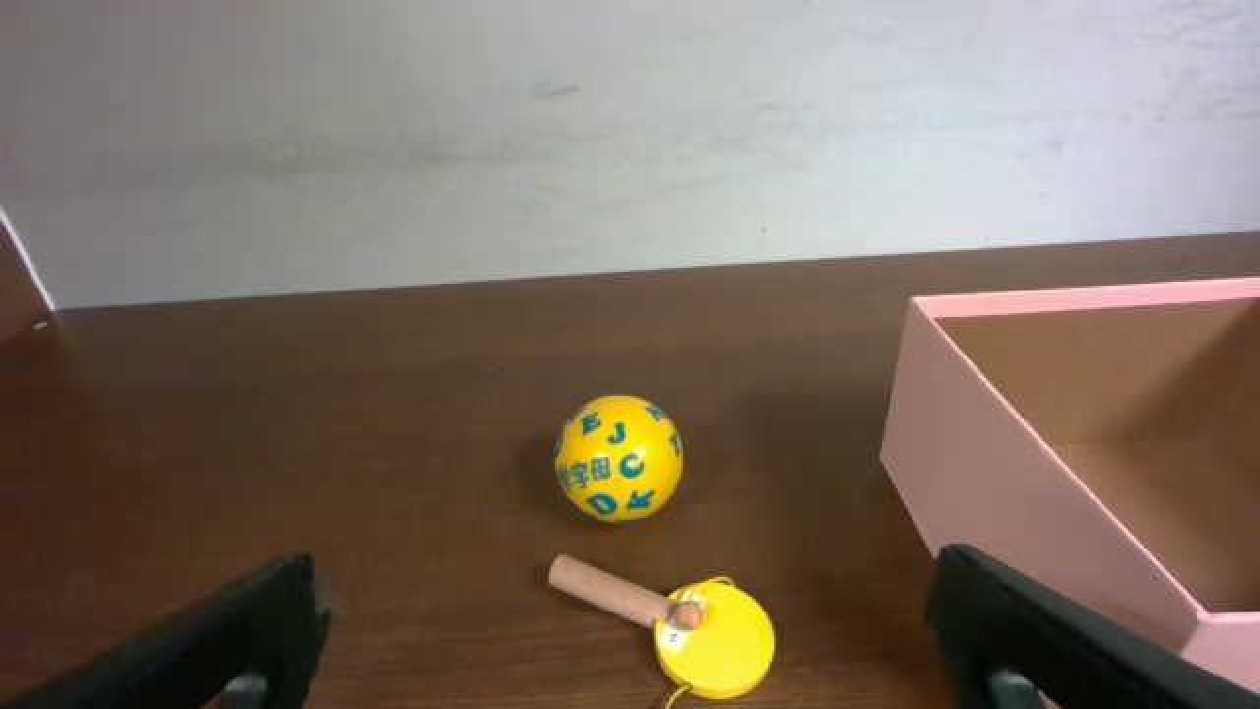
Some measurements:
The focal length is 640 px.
How far is the disc from me, looking through this camera?
10.1 inches.
Determine whether the yellow lettered ball is wider than 5.6 inches. Write 1 for yes and 0 for no.
0
